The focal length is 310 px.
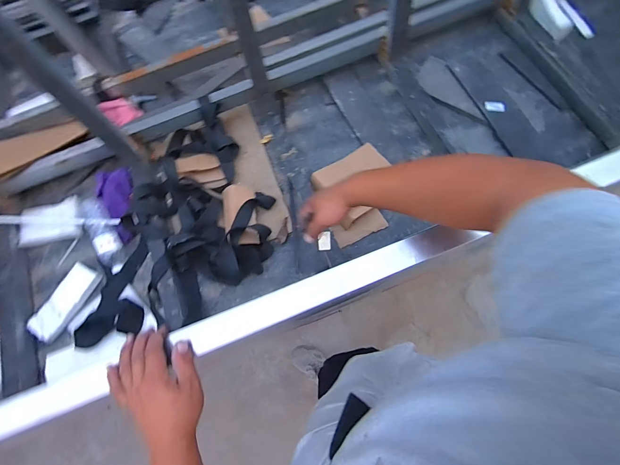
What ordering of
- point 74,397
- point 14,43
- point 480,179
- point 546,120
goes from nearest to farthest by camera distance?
point 480,179
point 14,43
point 74,397
point 546,120

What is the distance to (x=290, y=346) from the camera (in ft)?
4.724

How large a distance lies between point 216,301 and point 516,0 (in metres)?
1.267

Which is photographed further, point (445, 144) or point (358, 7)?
point (358, 7)

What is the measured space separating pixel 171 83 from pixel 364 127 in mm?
664

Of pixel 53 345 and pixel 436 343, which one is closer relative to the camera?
pixel 53 345

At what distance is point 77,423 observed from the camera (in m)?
1.330

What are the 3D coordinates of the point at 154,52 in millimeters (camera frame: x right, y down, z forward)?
(-538, -621, 1073)

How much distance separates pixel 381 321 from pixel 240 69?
3.947 ft

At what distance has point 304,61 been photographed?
912 millimetres

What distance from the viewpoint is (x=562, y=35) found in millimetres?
933

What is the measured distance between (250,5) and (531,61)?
962mm

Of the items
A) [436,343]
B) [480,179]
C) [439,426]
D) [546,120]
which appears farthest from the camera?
[436,343]

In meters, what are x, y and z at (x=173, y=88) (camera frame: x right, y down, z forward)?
(-0.464, -0.490, 1.060)

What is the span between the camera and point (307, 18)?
3.512 ft

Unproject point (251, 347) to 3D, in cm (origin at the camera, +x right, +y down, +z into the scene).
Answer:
(-27.3, 53.4, 144.5)

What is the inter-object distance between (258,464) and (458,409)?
1.377 m

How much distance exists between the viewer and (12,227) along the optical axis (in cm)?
88.4

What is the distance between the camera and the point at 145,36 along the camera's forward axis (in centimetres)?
110.0

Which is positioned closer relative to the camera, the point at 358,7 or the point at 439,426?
the point at 439,426

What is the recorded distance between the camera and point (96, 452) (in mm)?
1298

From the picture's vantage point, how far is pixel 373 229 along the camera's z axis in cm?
86.9

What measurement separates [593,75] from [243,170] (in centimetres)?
113.0
